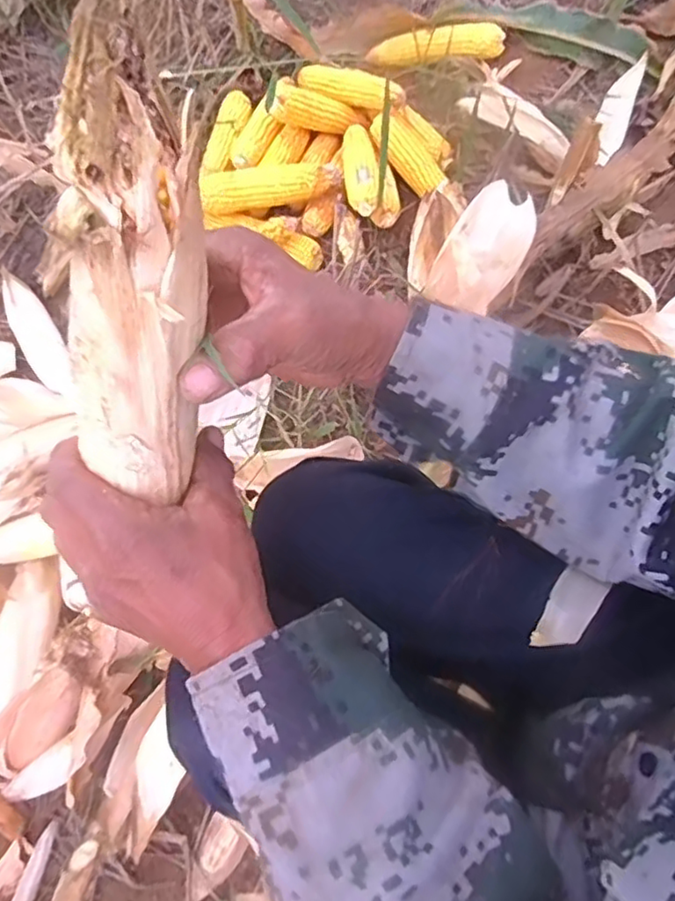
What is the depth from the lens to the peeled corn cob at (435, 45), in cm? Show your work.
Opposite edges: (368, 51), (505, 38)
Actual size across the view ≈ 23.6 cm
Apparent size = √((505 − 368)² + (51 − 38)²) = 138 px
Focal length ≈ 630 px
Depth = focal length × actual size ÷ apparent size = 630 × 23.6 ÷ 138 = 107.7 cm
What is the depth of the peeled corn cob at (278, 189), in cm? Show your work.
Opposite edges: (200, 197), (339, 176)
Actual size across the view ≈ 22.1 cm
Apparent size = √((339 − 200)² + (197 − 176)²) = 141 px
Depth = focal length × actual size ÷ apparent size = 630 × 22.1 ÷ 141 = 98.7 cm
